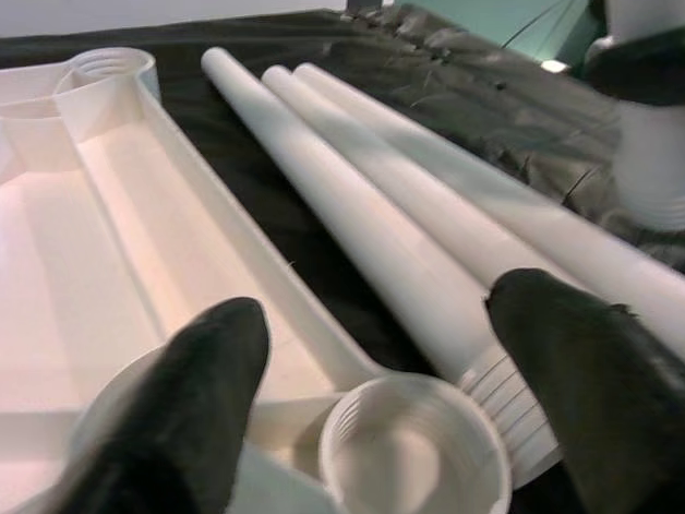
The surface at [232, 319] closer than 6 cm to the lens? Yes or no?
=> no
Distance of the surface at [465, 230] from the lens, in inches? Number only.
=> 9.8
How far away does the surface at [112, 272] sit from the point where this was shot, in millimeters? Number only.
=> 238
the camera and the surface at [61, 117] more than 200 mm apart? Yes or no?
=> yes
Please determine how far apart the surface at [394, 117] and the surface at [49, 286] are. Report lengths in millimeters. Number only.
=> 276
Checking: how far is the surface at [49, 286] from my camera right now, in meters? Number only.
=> 0.229
